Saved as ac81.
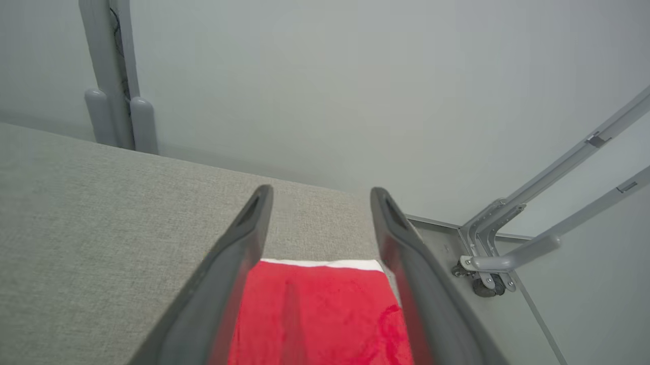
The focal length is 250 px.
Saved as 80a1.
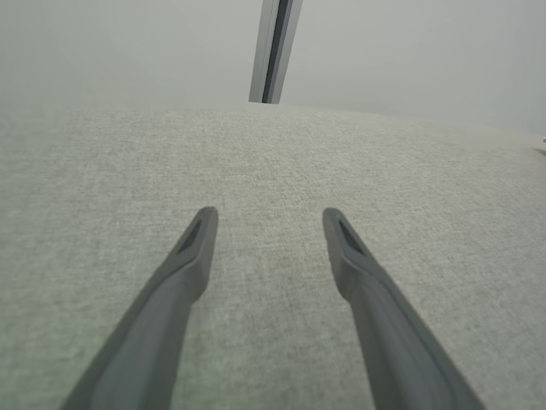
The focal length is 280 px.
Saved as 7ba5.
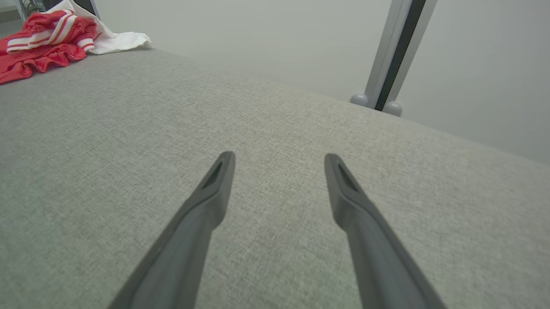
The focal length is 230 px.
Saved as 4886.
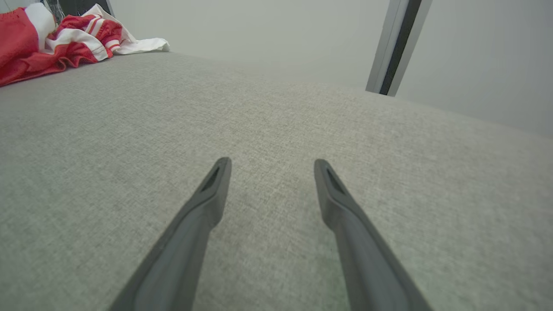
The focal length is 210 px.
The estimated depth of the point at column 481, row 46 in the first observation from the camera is 45.9 cm.
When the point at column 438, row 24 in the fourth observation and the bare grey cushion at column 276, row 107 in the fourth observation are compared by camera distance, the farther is the point at column 438, row 24 in the fourth observation.
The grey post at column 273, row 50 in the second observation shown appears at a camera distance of 54.7 cm.
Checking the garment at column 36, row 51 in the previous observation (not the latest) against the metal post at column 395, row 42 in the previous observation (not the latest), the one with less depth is the garment.
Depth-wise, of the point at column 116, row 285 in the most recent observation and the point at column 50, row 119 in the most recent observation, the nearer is the point at column 116, row 285 in the most recent observation.
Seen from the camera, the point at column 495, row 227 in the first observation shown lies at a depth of 73.5 cm.
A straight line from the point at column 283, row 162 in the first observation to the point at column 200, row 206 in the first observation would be 39.2 cm long.
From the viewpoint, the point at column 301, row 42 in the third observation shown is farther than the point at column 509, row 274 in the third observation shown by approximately 41.7 cm.
